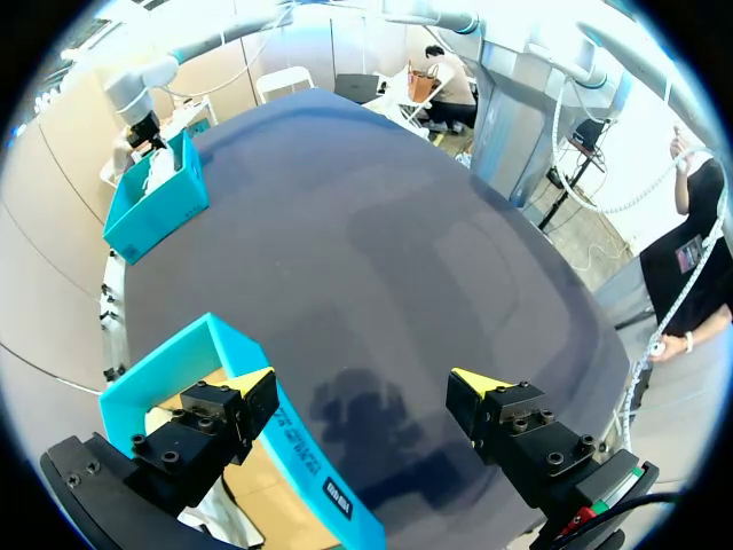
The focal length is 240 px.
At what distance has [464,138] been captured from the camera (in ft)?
6.985

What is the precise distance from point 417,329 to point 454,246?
0.608 feet

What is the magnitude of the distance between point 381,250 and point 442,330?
0.593ft

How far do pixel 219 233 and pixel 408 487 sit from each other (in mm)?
611

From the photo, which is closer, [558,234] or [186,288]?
[186,288]

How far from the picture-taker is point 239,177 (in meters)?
0.571

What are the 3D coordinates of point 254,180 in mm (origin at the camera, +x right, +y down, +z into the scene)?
(-291, -267, 558)

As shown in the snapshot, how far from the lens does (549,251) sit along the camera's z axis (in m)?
0.445

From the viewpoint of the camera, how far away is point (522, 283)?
1.339ft

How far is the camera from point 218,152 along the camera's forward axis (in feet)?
2.162

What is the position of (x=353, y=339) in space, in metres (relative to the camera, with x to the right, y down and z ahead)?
(-0.017, 0.091, 0.367)

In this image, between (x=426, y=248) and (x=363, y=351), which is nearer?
(x=363, y=351)

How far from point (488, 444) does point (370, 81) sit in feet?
6.370

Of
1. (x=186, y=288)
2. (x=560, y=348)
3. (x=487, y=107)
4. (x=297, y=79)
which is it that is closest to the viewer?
(x=560, y=348)

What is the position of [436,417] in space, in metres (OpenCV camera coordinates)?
(0.108, 0.203, 0.307)

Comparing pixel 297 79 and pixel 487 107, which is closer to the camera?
pixel 487 107

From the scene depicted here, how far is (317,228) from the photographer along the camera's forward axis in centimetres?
47.1

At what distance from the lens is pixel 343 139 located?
640mm

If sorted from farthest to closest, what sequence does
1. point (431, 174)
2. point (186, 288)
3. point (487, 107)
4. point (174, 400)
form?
point (487, 107) → point (431, 174) → point (186, 288) → point (174, 400)

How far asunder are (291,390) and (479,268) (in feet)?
1.281

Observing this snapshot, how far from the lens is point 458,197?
1.687 feet

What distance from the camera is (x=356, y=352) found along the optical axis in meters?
0.358

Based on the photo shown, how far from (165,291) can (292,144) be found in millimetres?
544
